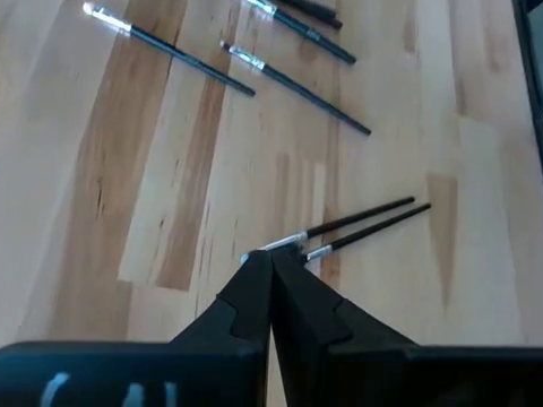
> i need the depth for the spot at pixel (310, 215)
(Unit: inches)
10.7 in
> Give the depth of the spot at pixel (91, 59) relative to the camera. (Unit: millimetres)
253 mm
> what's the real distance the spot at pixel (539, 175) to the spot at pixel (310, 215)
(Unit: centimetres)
25.1 cm
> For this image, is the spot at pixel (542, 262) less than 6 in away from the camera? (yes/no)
no
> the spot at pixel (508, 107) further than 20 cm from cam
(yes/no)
yes
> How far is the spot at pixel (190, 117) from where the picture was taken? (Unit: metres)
0.265 m
